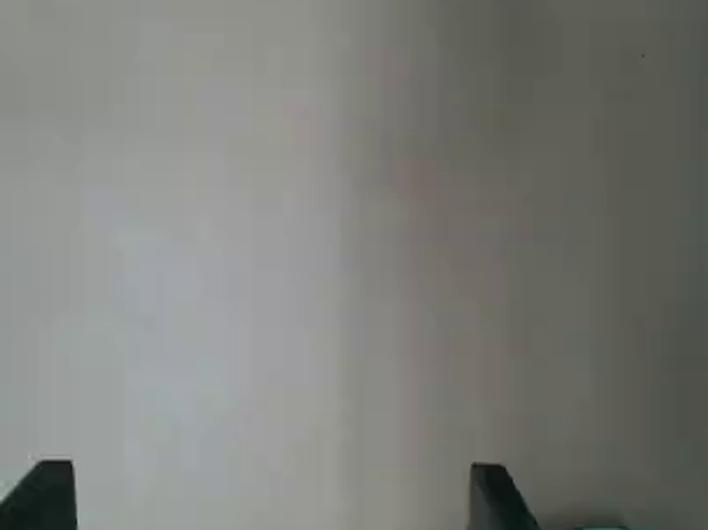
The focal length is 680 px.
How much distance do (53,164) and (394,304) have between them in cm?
33.4

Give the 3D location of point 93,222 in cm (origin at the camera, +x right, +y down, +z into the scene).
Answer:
(-23.5, -3.9, 60.3)

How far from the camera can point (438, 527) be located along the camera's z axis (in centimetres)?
68.0

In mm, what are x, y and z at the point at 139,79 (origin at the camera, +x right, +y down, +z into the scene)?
(-189, -163, 585)

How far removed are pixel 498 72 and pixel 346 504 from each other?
0.430 m

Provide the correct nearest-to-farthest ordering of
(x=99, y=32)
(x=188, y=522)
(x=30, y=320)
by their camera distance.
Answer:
(x=99, y=32), (x=30, y=320), (x=188, y=522)

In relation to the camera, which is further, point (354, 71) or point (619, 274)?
point (619, 274)

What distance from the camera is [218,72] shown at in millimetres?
590

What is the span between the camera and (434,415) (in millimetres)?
659

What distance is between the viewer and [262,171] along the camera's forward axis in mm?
607

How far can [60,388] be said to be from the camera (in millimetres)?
626

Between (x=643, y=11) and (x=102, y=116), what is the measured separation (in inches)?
19.17

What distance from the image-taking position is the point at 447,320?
644 mm

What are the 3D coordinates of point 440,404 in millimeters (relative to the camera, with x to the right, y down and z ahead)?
(81, 133, 658)

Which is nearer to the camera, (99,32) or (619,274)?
(99,32)

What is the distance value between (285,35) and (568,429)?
454 millimetres

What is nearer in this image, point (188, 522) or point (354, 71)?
point (354, 71)

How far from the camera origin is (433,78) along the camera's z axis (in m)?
0.606

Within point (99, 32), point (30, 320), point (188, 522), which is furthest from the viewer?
point (188, 522)

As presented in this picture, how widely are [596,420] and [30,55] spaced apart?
2.039 ft

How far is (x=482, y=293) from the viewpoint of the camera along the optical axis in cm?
64.2

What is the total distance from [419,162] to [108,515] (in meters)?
0.450

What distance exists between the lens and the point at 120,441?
0.640 m
